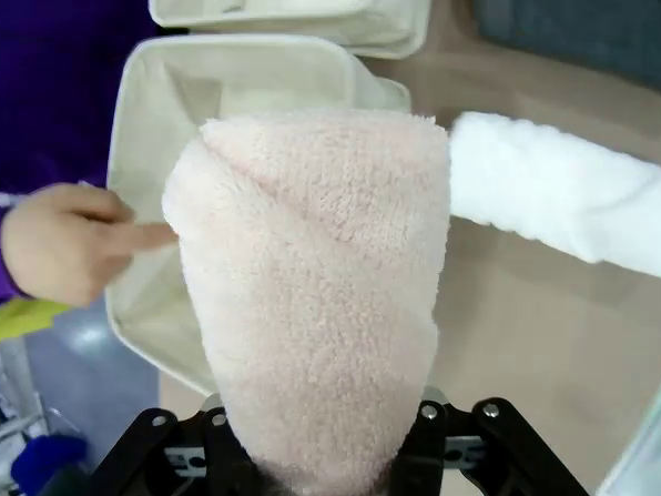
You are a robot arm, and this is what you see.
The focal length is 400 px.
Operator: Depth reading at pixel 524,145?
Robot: 24.7 cm
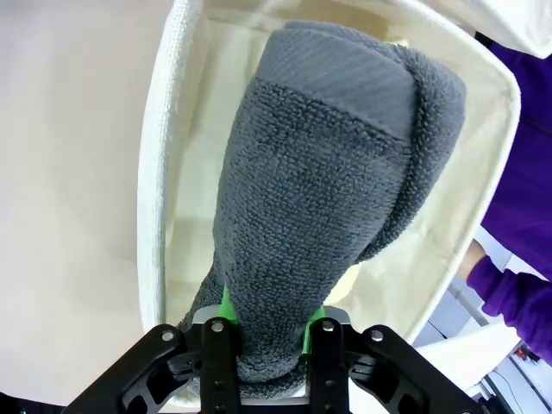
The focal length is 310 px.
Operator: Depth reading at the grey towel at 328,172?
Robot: 8.9 cm
